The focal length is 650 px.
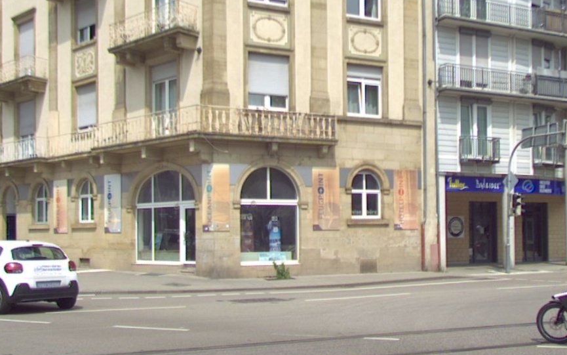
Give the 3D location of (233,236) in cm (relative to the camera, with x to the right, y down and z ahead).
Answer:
(-167, 194, 2197)

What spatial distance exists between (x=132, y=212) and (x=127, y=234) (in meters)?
0.84

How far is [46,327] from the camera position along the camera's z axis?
34.9 feet

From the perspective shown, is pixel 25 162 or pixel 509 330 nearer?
pixel 509 330

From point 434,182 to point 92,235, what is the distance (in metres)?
13.8

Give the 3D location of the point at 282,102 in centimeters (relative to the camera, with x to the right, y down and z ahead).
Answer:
(-4, -262, 2385)

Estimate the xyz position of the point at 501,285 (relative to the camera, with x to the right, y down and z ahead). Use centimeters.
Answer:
(646, 310, 1915)

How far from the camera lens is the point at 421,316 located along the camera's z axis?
11242 mm

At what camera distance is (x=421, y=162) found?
2536 centimetres

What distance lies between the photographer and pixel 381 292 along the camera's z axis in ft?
57.7

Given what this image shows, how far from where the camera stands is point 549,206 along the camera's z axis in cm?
3358

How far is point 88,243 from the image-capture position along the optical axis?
26.5 meters

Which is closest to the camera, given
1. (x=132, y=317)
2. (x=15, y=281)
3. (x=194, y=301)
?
(x=132, y=317)

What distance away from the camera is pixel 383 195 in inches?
967

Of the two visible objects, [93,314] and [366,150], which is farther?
[366,150]

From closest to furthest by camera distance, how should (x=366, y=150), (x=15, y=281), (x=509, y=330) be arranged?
(x=509, y=330)
(x=15, y=281)
(x=366, y=150)

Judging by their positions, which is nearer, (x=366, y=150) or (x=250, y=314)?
(x=250, y=314)

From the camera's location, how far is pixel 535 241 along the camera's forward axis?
33661 mm

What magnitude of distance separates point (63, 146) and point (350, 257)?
42.6 feet

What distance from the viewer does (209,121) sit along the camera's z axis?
70.6ft

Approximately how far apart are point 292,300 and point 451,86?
538 inches

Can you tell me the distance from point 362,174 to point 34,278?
14.5 meters

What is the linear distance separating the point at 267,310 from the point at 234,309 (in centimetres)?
79
